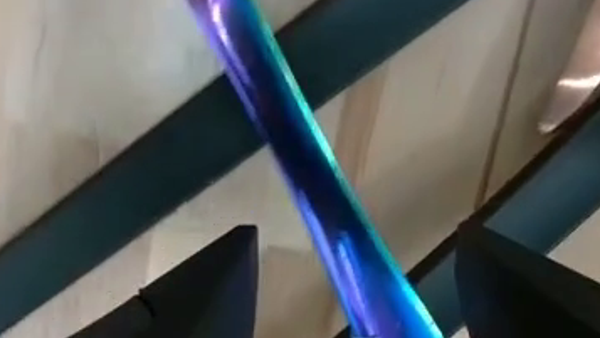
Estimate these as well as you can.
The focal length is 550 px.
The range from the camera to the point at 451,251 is 6.2 in.
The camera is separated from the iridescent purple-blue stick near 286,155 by 5.3 in.
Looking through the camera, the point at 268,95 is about 5.2 in away.
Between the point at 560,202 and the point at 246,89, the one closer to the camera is the point at 246,89.
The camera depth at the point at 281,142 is 5.3 in.
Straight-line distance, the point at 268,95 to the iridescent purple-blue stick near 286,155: 0.6 in.
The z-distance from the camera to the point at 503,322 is 3.3 in.
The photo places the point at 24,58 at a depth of 6.2 in.
